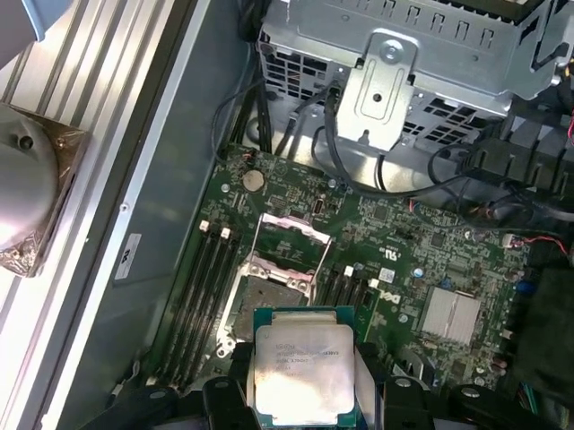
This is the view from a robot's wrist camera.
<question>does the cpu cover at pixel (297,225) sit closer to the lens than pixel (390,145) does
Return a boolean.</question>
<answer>false</answer>
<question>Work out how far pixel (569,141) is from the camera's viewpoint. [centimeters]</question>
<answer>25.4 centimeters</answer>
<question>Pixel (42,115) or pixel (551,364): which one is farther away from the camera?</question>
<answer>pixel (42,115)</answer>
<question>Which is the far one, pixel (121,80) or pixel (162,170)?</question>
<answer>pixel (121,80)</answer>
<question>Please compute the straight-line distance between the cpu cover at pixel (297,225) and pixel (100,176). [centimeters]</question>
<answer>21.0 centimeters</answer>
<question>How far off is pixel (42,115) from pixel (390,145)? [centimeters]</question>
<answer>35.5 centimeters</answer>
